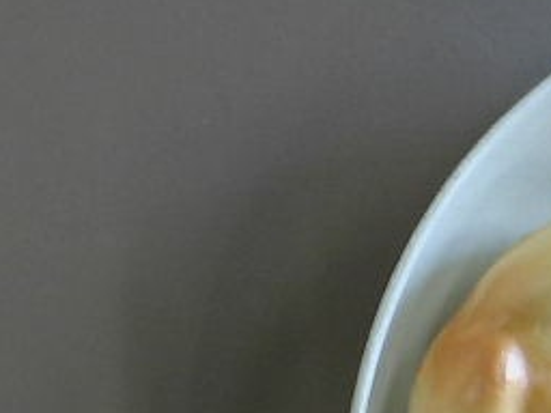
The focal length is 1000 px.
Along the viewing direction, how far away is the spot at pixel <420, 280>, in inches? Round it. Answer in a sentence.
Seen from the camera, the spot at pixel <420, 280> lies at a depth of 7 inches.
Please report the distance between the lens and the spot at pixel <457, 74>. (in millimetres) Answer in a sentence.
Looking through the camera, the spot at pixel <457, 74> is about 213 millimetres away.
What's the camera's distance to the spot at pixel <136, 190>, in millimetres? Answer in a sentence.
The spot at pixel <136, 190> appears at a camera distance of 196 millimetres.
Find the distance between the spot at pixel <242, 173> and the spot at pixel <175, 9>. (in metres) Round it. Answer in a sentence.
A string stretched from the spot at pixel <242, 173> to the spot at pixel <175, 9> would measure 0.04 metres.
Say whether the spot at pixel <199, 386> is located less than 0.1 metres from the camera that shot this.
no
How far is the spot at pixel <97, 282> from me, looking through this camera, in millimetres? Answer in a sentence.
The range from the camera to the spot at pixel <97, 282> is 193 millimetres.
